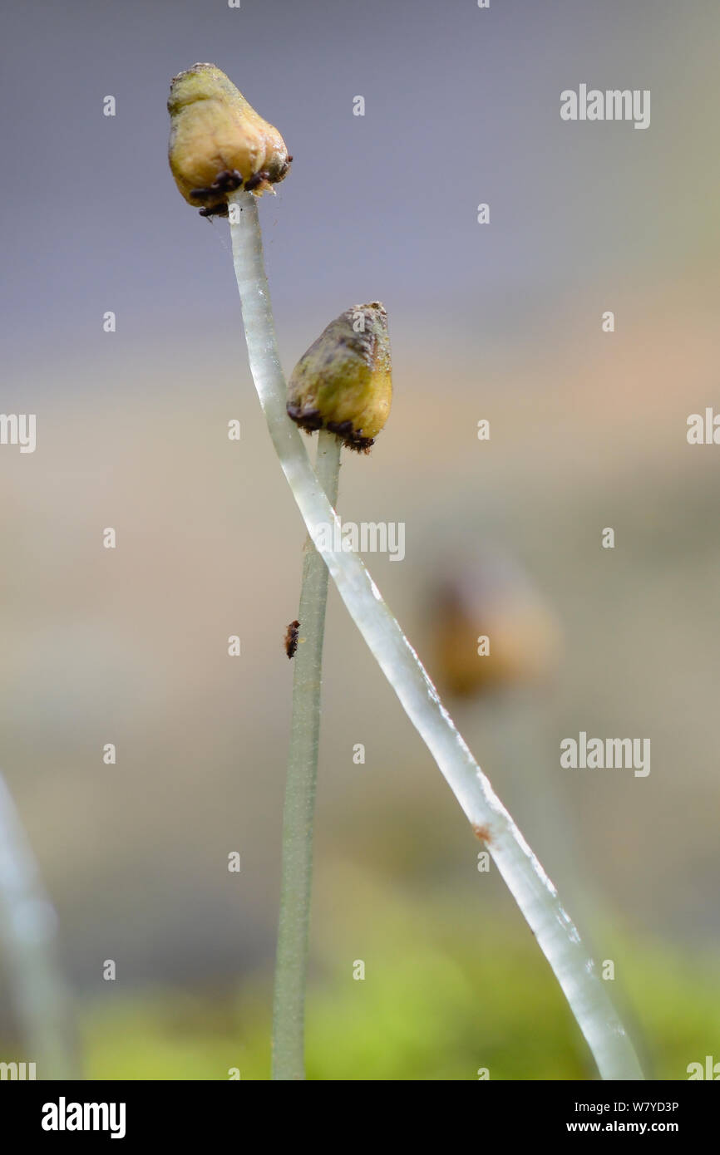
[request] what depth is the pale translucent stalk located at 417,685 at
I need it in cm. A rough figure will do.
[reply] 7
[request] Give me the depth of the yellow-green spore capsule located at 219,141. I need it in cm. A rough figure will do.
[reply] 7
